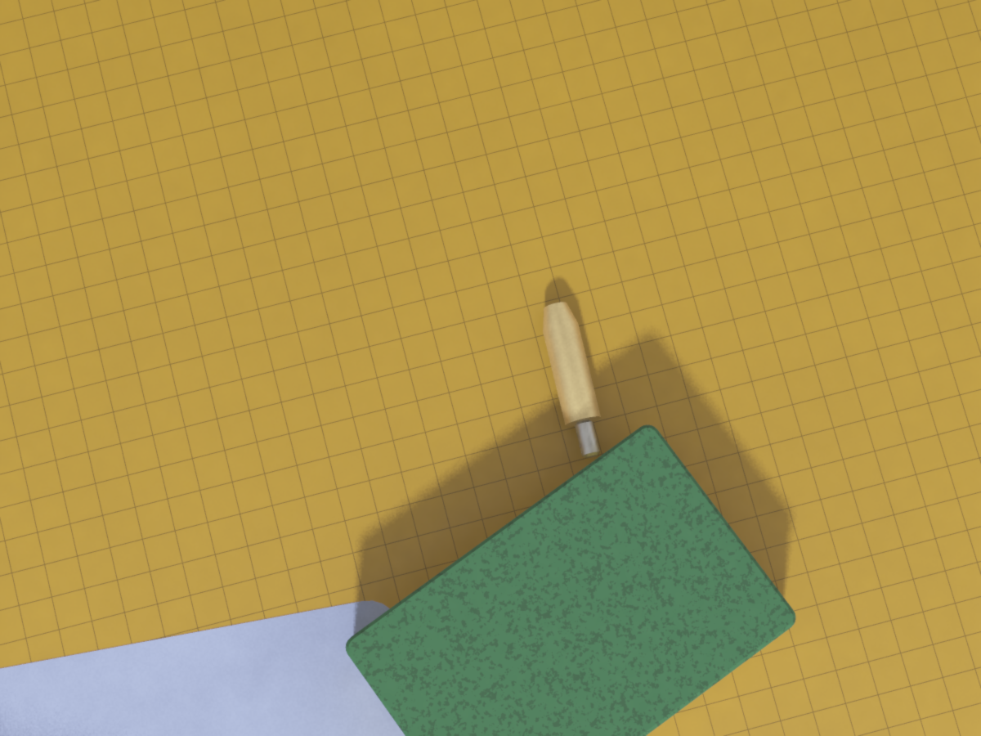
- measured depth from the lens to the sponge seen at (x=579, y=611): 59.0 centimetres
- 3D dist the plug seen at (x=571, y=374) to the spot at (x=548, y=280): 3.4 centimetres
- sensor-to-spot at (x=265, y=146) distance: 65.0 centimetres
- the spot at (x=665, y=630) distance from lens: 58.9 centimetres
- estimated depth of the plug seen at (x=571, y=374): 62.4 centimetres
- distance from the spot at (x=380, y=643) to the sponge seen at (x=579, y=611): 5.7 centimetres
